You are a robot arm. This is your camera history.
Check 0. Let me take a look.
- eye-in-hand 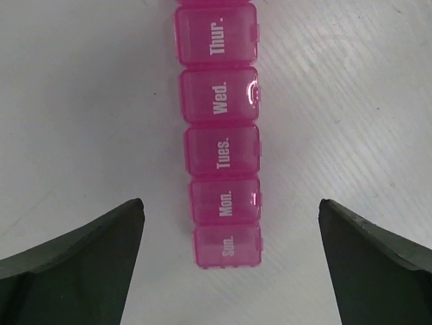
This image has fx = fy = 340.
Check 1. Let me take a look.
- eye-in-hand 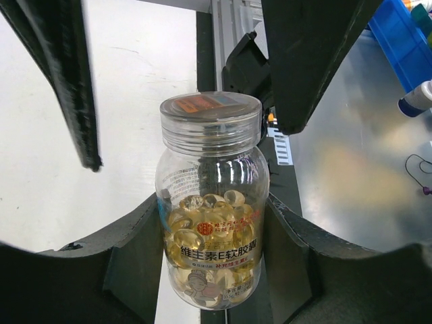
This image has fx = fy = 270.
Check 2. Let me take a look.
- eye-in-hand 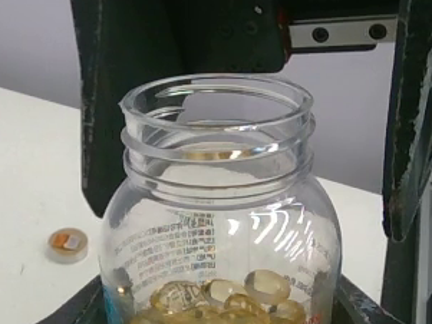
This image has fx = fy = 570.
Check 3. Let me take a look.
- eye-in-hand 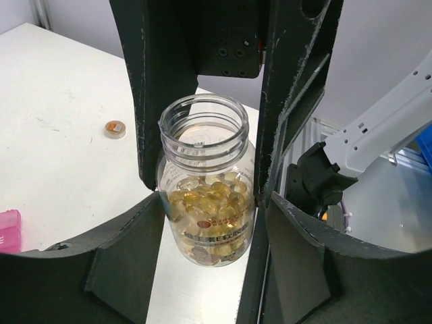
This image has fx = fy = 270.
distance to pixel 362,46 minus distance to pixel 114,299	50.1 cm.
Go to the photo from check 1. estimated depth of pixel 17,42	43.0 cm.
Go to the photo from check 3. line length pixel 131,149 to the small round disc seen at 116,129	5.3 cm.
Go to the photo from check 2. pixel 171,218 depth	10.4 cm.
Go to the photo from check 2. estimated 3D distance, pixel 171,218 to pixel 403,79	6.4 cm.
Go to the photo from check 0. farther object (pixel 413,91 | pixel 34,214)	Pixel 34,214.
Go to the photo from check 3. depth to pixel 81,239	8.2 cm.
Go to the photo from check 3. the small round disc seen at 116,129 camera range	52.3 cm.
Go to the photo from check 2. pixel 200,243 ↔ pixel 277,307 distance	2.0 cm.
